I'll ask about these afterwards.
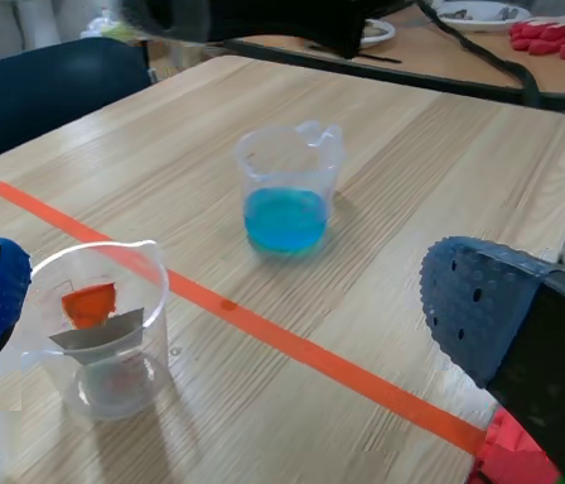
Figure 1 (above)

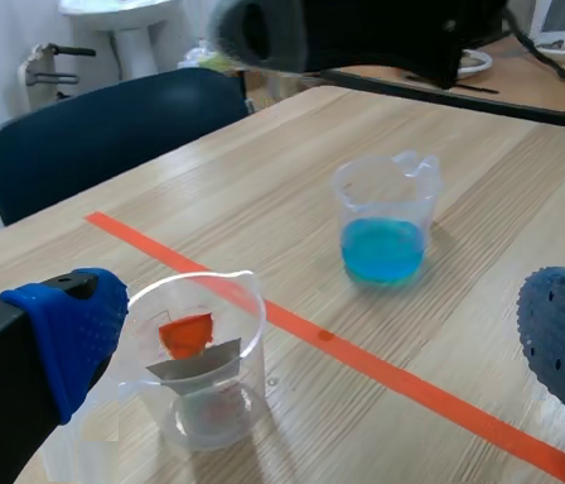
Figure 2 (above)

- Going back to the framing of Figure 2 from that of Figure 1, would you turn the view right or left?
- left
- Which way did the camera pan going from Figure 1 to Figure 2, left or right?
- left
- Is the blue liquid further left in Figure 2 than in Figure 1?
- no
